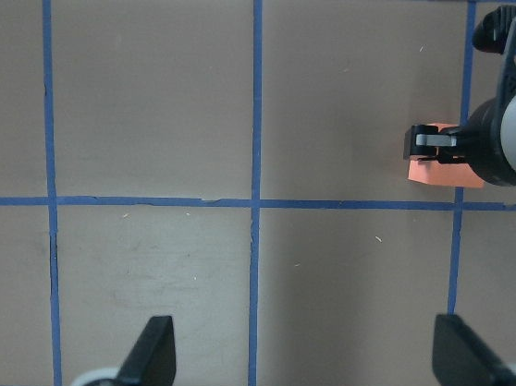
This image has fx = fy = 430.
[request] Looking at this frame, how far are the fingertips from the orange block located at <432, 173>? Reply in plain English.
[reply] The orange block located at <432, 173> sits 358mm from the gripper's fingertips.
